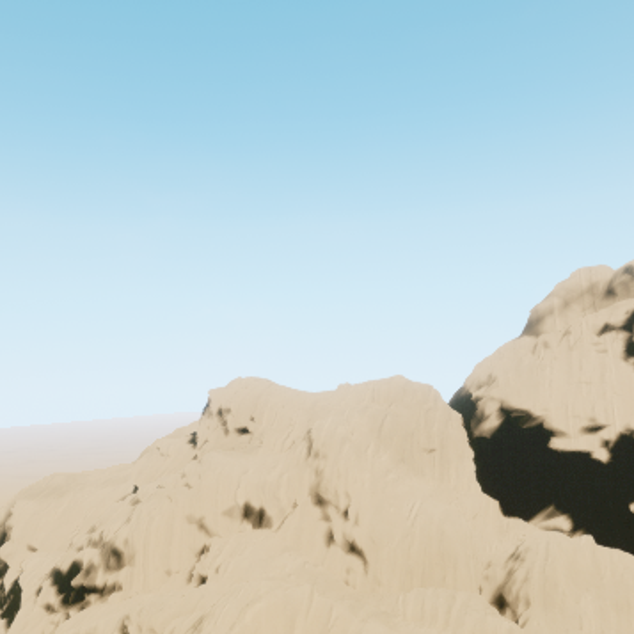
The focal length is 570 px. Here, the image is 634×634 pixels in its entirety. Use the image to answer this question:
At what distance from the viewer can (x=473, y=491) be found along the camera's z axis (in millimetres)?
60603

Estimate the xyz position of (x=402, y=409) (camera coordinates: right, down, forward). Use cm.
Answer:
(914, 1004, 6430)

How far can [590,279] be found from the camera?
69552 millimetres

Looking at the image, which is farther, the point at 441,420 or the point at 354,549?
the point at 441,420

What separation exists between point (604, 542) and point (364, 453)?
23.2 meters

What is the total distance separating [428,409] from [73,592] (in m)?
39.5

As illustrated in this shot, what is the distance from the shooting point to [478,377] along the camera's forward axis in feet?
229

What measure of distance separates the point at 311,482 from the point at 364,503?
5.65 meters

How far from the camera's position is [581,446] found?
5838cm

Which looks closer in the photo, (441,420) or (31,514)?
(441,420)

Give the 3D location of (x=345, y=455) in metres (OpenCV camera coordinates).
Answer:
(2.37, 12.42, 52.96)

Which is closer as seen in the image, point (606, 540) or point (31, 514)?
point (606, 540)

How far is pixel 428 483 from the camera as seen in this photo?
57.7m

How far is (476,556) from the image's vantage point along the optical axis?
5197 centimetres

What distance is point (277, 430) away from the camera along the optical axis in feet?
201

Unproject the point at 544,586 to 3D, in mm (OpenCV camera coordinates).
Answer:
(17001, 20273, 46097)

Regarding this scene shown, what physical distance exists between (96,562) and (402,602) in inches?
1054

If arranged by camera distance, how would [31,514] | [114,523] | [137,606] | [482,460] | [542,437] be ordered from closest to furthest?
[137,606]
[114,523]
[542,437]
[482,460]
[31,514]

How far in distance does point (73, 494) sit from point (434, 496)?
4584 centimetres

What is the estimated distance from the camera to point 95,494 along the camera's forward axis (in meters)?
72.8

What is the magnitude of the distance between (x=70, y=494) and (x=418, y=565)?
47519 millimetres

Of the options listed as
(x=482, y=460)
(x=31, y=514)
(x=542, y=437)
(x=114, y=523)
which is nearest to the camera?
(x=114, y=523)

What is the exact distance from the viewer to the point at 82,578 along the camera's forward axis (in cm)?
5189
